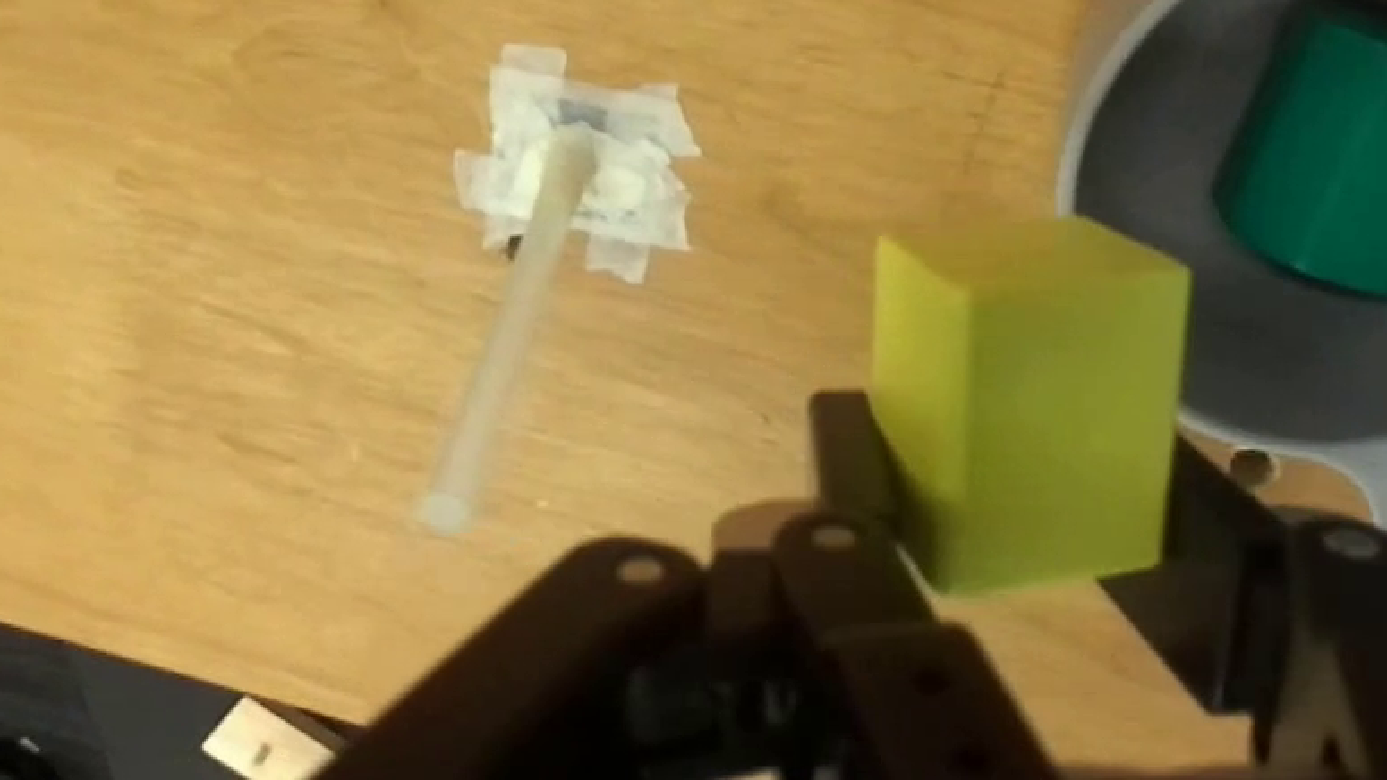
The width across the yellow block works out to 32 mm.
